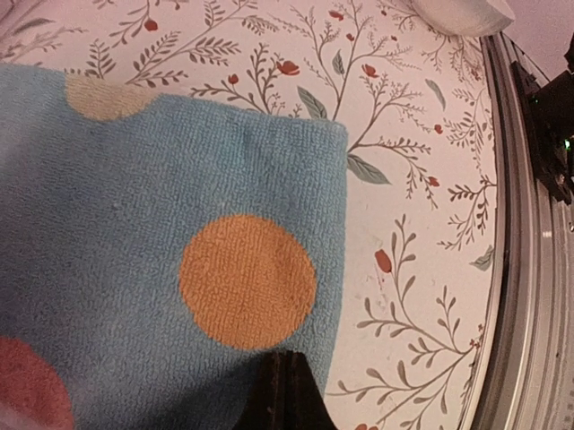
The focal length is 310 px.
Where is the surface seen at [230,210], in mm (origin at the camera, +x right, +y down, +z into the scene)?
(-18, 0, 102)

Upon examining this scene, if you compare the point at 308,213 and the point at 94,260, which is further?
the point at 308,213

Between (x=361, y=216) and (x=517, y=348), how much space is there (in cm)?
14.2

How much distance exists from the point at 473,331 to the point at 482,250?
4.8 cm

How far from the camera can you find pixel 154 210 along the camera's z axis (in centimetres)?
9.4

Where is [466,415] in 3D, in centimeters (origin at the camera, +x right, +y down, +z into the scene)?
(9.4, 10.5, 11.3)

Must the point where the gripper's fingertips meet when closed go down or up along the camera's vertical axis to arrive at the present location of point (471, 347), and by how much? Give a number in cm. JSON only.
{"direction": "down", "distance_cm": 1.9}

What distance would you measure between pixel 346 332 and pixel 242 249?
2.08 inches

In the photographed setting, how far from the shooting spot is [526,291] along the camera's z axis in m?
0.157

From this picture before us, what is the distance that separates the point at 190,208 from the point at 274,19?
137mm

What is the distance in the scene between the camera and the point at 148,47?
0.422ft

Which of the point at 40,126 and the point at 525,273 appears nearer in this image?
the point at 40,126

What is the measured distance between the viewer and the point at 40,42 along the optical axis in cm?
11.1

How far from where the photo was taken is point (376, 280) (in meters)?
0.123

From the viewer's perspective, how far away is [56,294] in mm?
76

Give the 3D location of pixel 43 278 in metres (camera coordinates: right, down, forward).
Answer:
(-0.077, 0.022, 0.076)

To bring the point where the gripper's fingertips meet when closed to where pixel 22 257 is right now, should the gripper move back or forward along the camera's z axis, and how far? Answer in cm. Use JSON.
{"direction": "back", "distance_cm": 1.9}

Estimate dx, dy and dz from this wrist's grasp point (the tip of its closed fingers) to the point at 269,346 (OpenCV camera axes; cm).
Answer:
(-0.5, -0.8, -0.1)

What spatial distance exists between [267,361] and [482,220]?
15.2cm

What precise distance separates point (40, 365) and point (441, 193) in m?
0.196

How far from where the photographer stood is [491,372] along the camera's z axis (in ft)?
0.425

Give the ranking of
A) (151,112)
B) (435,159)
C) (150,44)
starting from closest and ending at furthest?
(151,112) → (150,44) → (435,159)

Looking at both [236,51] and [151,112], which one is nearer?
[151,112]

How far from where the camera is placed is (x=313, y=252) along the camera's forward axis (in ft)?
0.349

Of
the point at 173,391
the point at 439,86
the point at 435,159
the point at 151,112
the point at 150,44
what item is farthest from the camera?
the point at 439,86

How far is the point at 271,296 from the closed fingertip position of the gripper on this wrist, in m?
0.024

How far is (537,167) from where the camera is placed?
20.4cm
